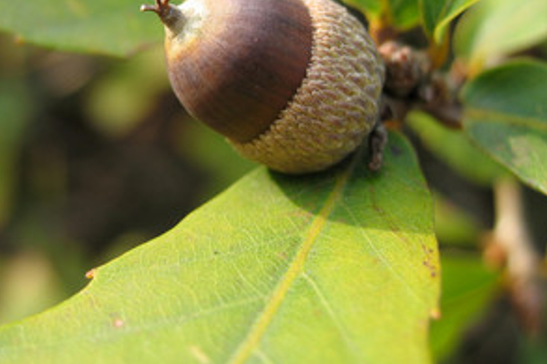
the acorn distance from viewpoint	84 mm
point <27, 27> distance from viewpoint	97 mm
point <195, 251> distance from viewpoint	83 mm
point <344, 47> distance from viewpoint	86 mm
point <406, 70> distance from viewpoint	91 mm
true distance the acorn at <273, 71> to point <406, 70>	13 mm
